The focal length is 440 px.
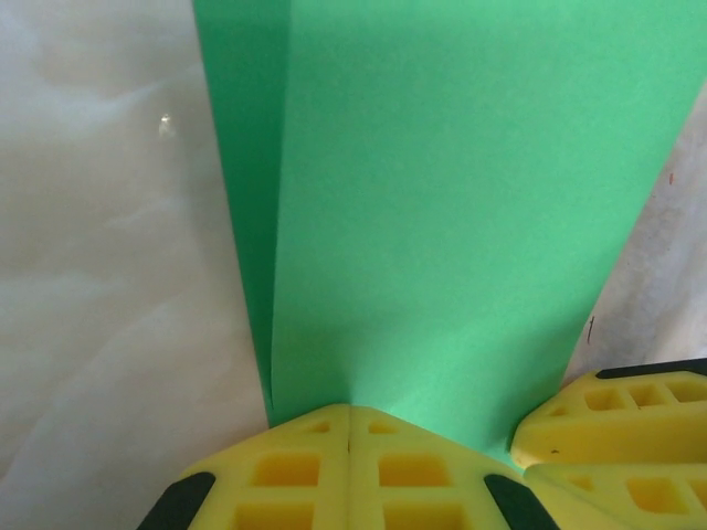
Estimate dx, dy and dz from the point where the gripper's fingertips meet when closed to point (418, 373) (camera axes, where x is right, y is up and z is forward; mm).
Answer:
(16, 10, 6)

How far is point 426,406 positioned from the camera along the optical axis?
105mm

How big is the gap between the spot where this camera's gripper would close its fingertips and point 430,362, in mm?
23

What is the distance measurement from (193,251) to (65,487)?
0.041 m

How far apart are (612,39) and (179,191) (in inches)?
3.90

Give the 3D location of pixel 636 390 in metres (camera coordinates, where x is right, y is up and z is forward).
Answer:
(0.082, -0.034, 0.121)

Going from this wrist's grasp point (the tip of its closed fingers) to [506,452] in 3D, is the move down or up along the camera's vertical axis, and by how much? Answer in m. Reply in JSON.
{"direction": "down", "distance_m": 0.024}

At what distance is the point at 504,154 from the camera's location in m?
0.090

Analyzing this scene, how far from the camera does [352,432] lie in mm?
77

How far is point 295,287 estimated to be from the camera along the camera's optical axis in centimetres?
7.5

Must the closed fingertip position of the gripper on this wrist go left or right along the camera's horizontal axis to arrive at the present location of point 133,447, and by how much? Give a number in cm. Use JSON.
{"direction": "left", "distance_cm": 3.5}

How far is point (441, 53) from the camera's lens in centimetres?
7.4

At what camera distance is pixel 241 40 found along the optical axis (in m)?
0.059

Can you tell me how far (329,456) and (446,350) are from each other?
4.4 centimetres

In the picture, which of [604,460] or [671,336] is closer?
[604,460]

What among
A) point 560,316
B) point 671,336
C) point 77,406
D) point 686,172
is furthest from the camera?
point 671,336

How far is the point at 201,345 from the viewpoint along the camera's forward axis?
0.233 ft

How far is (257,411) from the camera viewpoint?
0.266 ft

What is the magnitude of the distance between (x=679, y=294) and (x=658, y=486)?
0.412 ft

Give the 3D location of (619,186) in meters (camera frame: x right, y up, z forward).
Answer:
(0.077, 0.023, 0.122)

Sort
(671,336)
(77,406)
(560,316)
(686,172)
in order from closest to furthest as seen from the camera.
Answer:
(77,406) < (560,316) < (686,172) < (671,336)

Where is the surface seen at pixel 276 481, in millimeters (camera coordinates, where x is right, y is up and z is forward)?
(-12, -36, 72)

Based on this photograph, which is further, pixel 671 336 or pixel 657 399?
pixel 671 336

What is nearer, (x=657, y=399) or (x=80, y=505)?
(x=80, y=505)

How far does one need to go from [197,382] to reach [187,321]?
1.1cm

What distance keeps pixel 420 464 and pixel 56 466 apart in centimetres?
5.6

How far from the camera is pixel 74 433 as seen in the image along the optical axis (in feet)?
0.210
